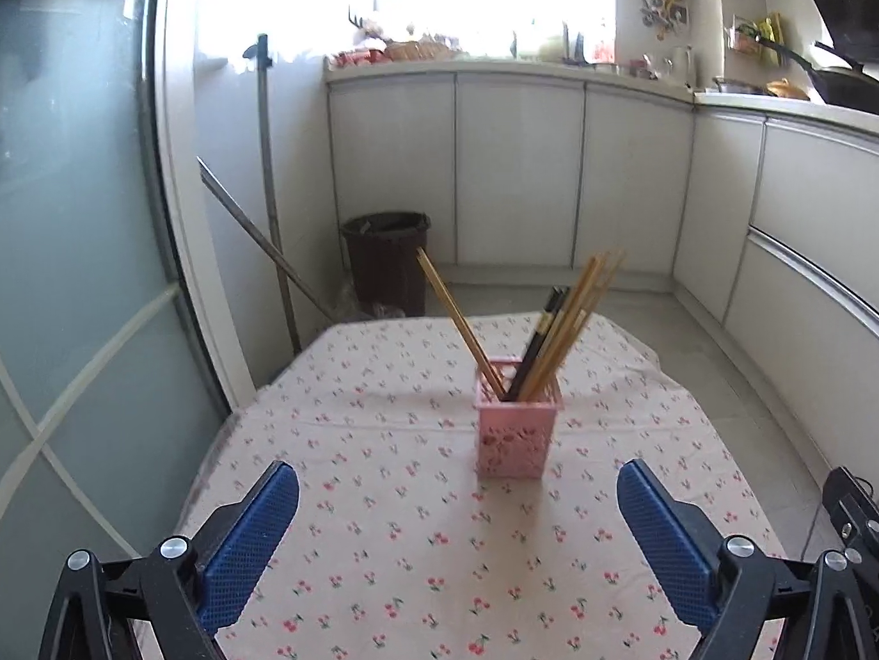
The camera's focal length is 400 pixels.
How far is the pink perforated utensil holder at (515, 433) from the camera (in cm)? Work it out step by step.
Physical size ≈ 6.8 cm
Edges: (477, 424), (553, 427)
Size in pixels = √((553 − 477)² + (427 − 424)²) = 76 px
Distance = focal length × physical size ÷ size in pixels = 400 × 6.8 ÷ 76 = 35.8 cm
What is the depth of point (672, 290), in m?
1.34
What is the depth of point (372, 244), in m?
1.00
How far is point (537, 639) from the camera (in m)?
0.24
